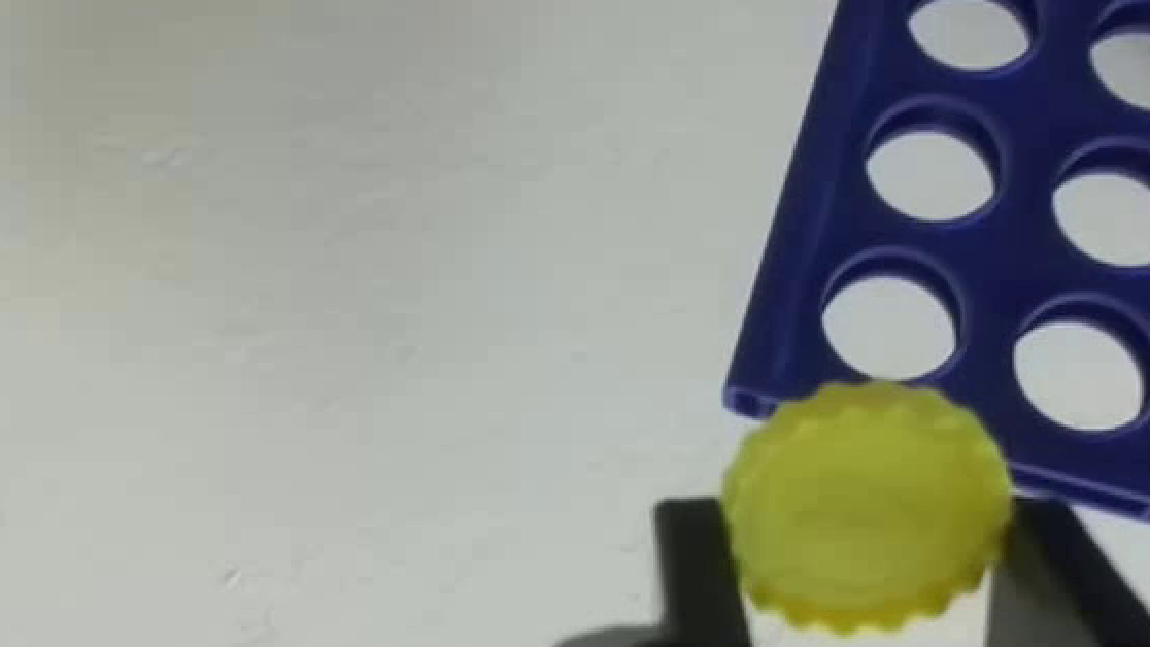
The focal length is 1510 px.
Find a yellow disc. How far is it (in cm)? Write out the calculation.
Position in the image: (866, 481)
Opposite edges: (724, 506), (1008, 506)
Apparent size = 1008 - 724 = 284 px
Real size ≈ 3.0 cm
Depth = focal length * real size / apparent size = 1510 * 3.0 / 284 = 16.0 cm
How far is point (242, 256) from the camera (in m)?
0.38
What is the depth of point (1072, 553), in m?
0.15
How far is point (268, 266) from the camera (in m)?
0.38
